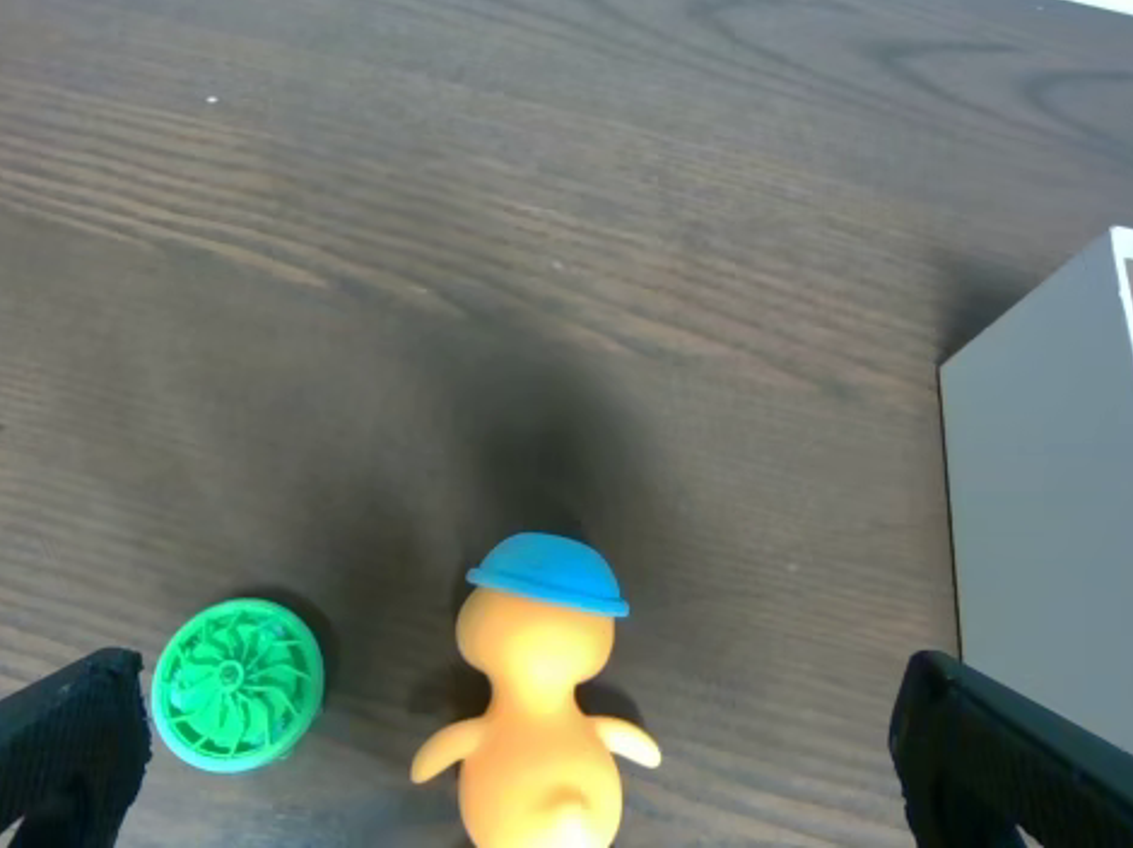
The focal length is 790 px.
From the duck near (x=533, y=750), how far is the blue cap near (x=538, y=567), in centimeters? Leave out the unit. -> 5.4
How big is the blue cap along its longest side, in centimeters? Leave out the unit. -> 4.3
